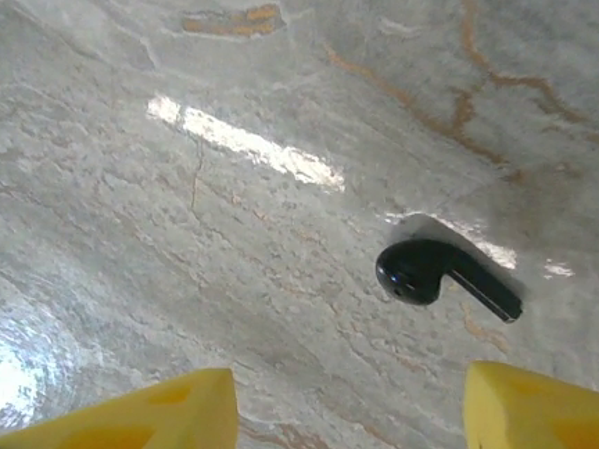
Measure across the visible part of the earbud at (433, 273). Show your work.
True size ≈ 3.1 cm
Opposite edges: (376, 263), (510, 288)
Size in pixels = √((510 - 376)² + (288 - 263)²) = 136 px
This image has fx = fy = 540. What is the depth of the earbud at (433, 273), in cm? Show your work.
Distance = focal length × true size / size in pixels = 540 × 3.1 / 136 = 12.3 cm
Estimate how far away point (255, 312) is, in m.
0.146
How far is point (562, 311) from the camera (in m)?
0.119
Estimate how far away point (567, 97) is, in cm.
10.3
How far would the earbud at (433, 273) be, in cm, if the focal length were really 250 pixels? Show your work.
Distance = focal length × true size / size in pixels = 250 × 3.1 / 136 = 5.7 cm
